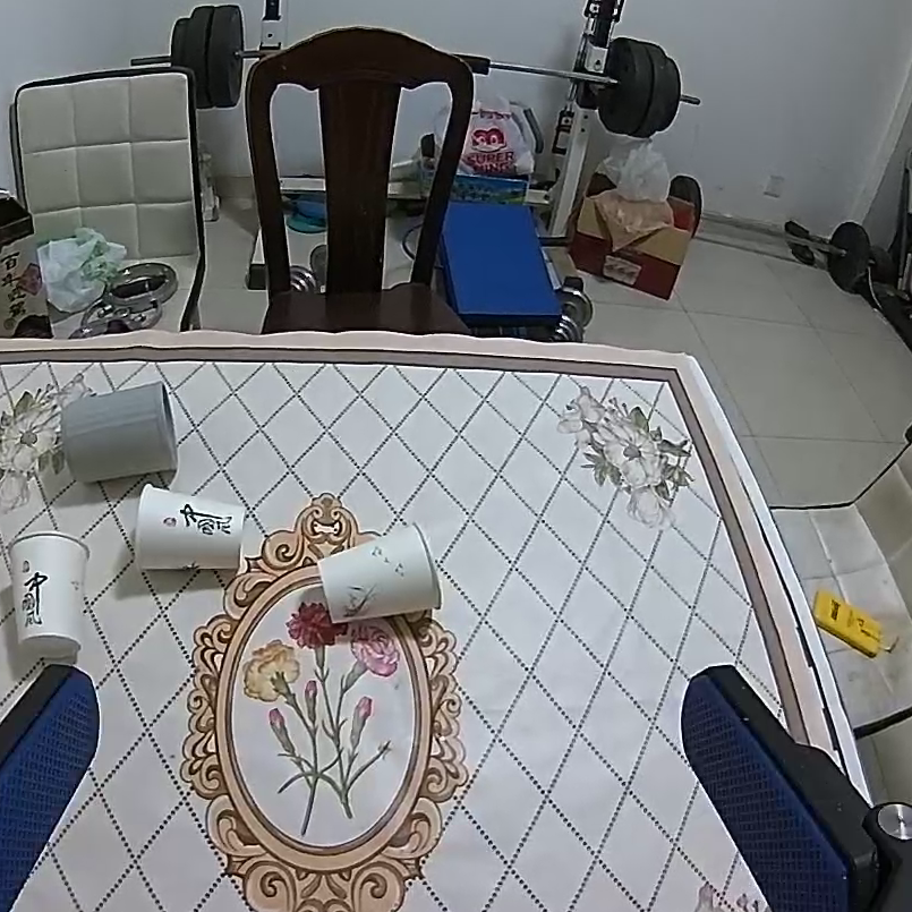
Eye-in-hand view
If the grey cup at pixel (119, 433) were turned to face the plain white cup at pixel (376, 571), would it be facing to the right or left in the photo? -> Right.
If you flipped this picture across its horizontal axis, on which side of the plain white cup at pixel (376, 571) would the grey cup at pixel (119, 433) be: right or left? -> Left.
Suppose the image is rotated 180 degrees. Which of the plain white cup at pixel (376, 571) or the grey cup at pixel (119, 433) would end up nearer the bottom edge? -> The grey cup.
